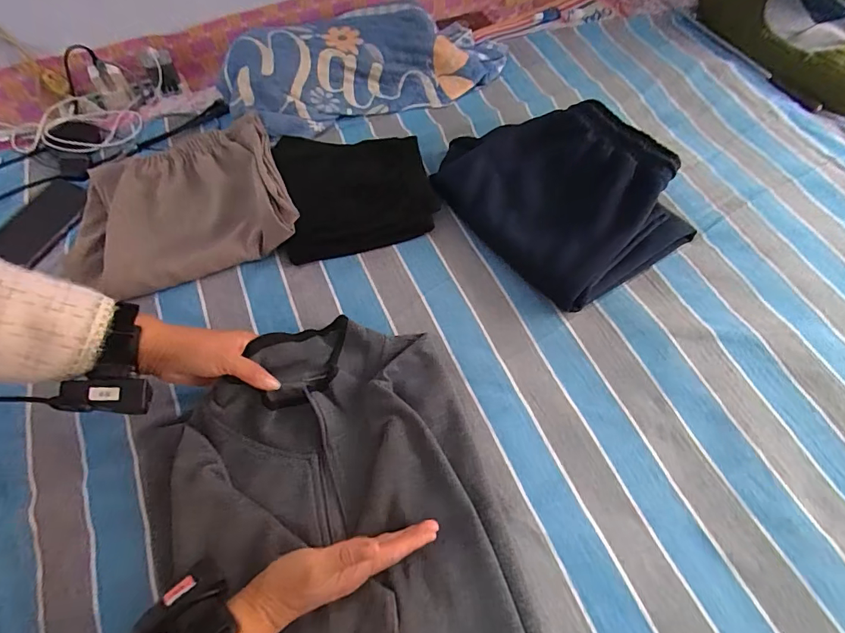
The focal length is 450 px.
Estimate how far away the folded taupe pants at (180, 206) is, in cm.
63.9
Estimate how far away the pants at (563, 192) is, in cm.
66.4
